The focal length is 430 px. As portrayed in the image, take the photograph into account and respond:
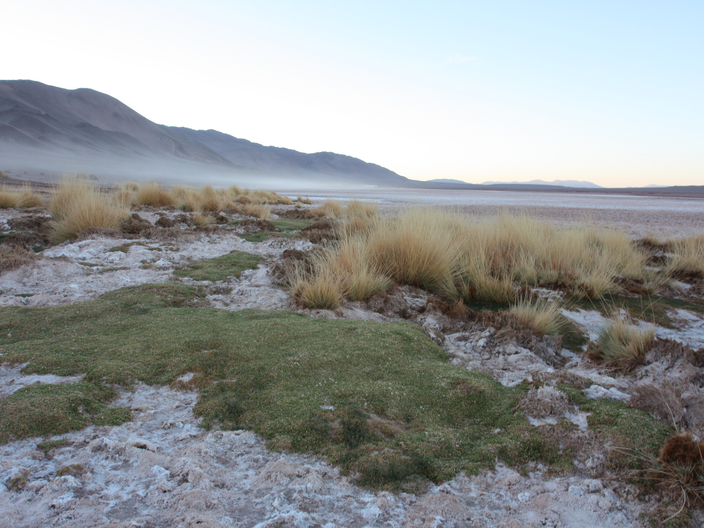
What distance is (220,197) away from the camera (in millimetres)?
16954

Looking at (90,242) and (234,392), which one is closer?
(234,392)

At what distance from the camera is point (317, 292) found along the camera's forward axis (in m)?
4.62

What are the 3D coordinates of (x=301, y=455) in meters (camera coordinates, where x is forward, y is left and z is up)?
(2.06, 0.24, -0.92)

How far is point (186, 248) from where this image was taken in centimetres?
738

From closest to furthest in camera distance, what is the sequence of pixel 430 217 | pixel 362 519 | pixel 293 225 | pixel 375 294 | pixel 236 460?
pixel 362 519 < pixel 236 460 < pixel 375 294 < pixel 430 217 < pixel 293 225

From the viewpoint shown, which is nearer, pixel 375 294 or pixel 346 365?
pixel 346 365

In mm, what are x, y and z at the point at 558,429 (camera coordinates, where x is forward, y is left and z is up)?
(2232, -1071, -863)

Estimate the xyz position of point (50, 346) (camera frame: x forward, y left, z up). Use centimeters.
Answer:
(307, 215, -59)

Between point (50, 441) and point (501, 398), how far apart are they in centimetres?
242

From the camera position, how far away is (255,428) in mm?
2254

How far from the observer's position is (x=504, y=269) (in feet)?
20.2

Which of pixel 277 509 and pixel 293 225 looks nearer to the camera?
pixel 277 509

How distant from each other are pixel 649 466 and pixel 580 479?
292mm

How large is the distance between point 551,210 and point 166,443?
1993 centimetres

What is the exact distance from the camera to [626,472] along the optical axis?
6.13 feet

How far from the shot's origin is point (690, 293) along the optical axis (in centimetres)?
615

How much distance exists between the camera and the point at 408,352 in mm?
3353

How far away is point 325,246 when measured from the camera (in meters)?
7.69

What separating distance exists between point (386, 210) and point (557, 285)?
1015 centimetres

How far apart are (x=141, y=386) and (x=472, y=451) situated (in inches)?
78.5

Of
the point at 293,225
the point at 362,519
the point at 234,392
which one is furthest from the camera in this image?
the point at 293,225

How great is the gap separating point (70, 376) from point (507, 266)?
5901 mm
